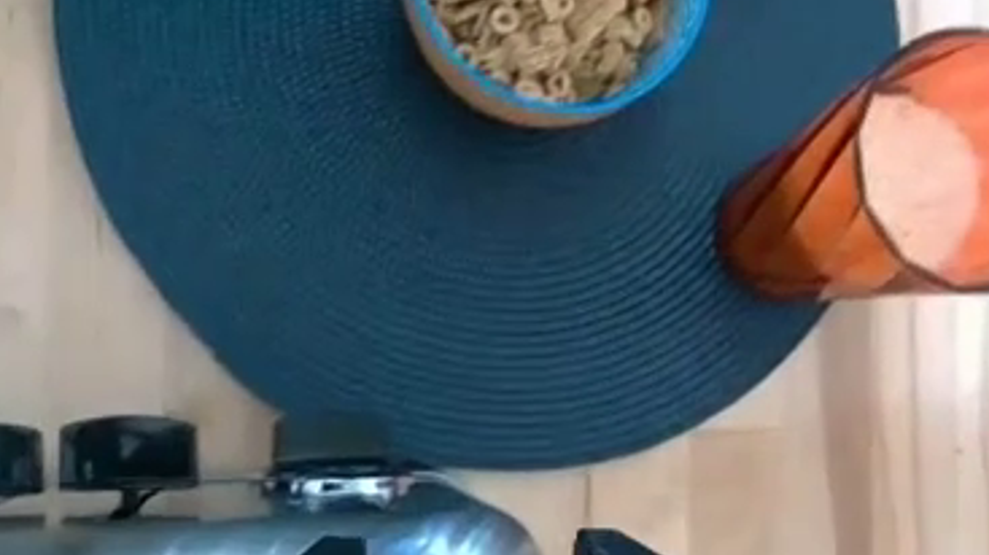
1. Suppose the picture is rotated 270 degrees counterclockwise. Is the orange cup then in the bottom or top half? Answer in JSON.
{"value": "bottom"}
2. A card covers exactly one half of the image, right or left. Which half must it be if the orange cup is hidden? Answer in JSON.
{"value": "right"}
